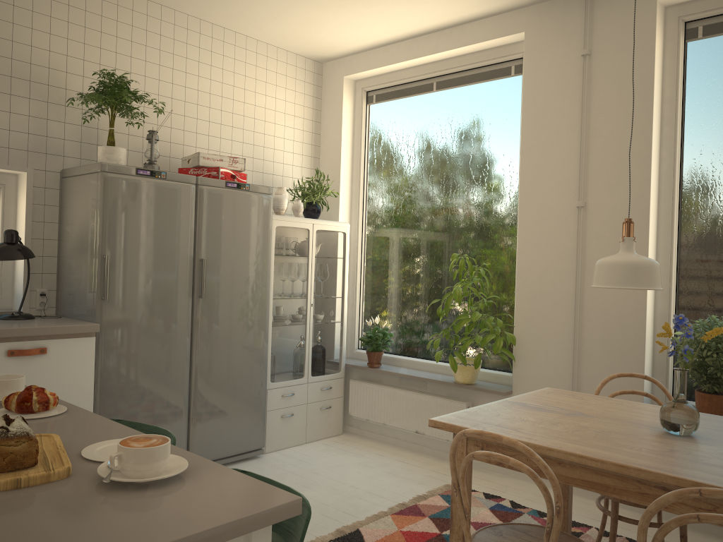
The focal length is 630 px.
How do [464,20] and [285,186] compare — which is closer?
[464,20]

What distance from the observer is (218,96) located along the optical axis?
4343 millimetres

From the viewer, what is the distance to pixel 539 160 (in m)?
3.78

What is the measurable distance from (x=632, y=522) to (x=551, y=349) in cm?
137

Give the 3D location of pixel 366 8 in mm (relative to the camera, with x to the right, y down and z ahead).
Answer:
(34, -1632, 3966)

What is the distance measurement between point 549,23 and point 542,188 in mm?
991

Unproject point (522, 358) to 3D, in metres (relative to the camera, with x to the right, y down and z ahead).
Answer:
(0.98, 0.57, 3.83)

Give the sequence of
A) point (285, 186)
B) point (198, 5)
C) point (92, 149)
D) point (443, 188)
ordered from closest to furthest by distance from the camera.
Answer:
point (92, 149) < point (198, 5) < point (443, 188) < point (285, 186)

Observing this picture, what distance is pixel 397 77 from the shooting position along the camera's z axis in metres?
4.73

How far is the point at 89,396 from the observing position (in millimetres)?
3165

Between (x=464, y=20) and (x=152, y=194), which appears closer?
(x=152, y=194)

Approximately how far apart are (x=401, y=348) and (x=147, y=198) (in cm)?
218

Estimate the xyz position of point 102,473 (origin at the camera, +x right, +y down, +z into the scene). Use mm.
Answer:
(-465, 370, 1121)

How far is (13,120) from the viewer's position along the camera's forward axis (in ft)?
11.1

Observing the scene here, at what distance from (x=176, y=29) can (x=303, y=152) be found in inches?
51.8

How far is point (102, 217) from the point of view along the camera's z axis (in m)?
3.24

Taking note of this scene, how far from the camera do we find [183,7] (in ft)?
13.3

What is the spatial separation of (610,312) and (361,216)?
84.3 inches

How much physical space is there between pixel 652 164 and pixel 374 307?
7.47 feet

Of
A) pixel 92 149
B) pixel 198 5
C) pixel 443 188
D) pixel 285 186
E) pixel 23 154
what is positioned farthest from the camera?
pixel 285 186

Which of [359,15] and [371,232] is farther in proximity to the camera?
[371,232]

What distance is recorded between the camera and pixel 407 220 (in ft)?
15.3

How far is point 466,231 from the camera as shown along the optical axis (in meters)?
4.32
